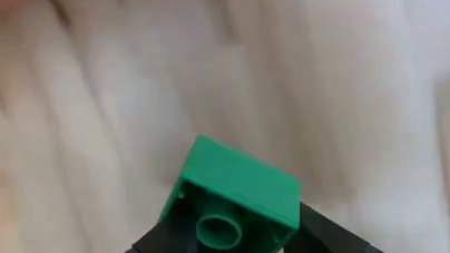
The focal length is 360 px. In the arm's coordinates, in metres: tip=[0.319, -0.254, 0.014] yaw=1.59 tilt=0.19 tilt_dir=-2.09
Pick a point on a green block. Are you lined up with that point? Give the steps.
Green block: at (231, 225)
Going straight down, the gripper lands at: (234, 219)
Gap right in the picture ≈ 0.000 m
Gap up in the picture ≈ 0.004 m
Picture right, in the arm's axes = (cos(yaw), sin(yaw)) = (cos(1.59), sin(1.59)) = (-0.019, 1.000)
Picture up, in the arm's axes = (-sin(yaw), cos(yaw)) = (-1.000, -0.019)
Move = gap right * picture right + gap up * picture up = 0.000 * (-0.019, 1.000) + 0.004 * (-1.000, -0.019) = (-0.004, 0.000) m
Target = tip + move = (0.319, -0.254) + (-0.004, 0.000) = (0.315, -0.254) m
Distance to move = sqrt((-0.004)^2 + 0.000^2) = 0.004 m
Lined up (within 0.02 m)? 0.004 < 0.02, so yes
